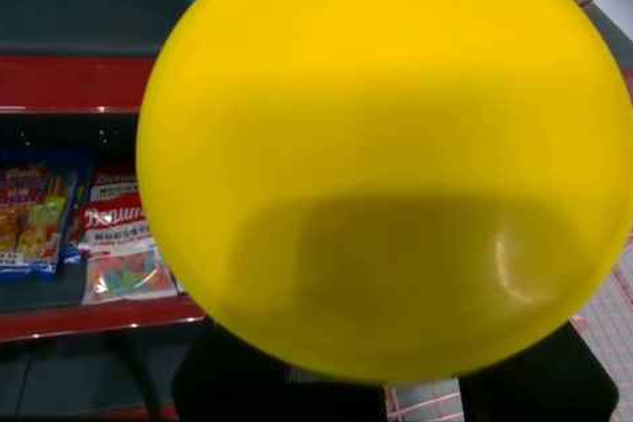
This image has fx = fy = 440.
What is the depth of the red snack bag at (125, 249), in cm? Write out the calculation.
Real size: about 16.4 cm
Opposite edges: (121, 197), (130, 299)
Size in pixels = sqrt((130 - 121)^2 + (299 - 197)^2) = 102 px
Distance from the camera = focal length * real size / size in pixels = 440 * 16.4 / 102 = 70.7 cm
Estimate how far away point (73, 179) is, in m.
0.719
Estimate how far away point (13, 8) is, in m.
0.337
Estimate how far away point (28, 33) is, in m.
0.318
